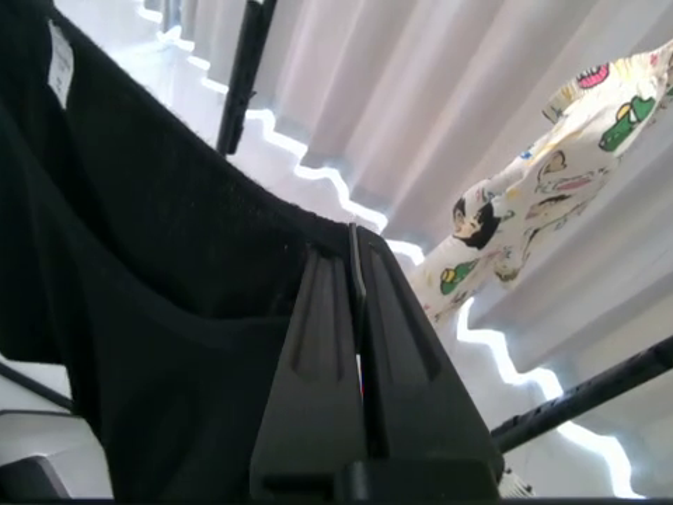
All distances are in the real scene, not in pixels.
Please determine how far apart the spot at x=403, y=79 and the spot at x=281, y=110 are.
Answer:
Looks like 55.2 cm.
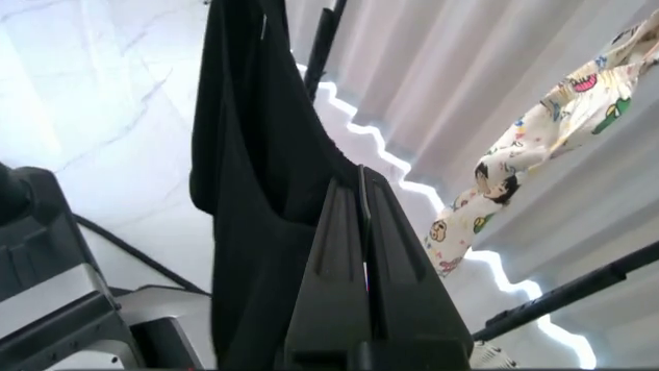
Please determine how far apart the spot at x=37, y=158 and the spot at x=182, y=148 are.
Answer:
Looks like 46.7 cm.
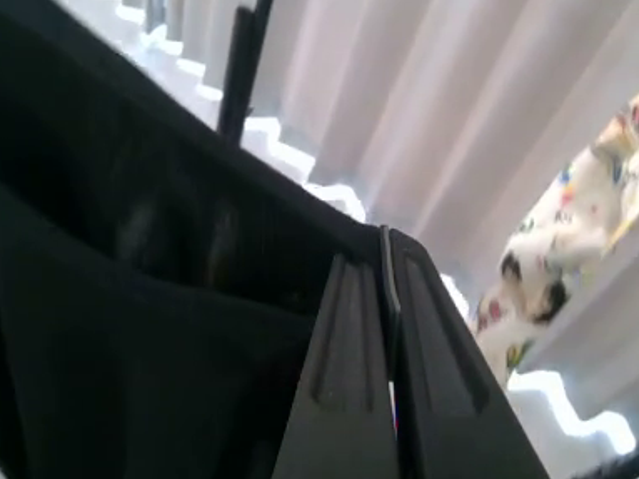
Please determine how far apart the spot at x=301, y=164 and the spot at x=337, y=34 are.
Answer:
Looks like 42.0 cm.
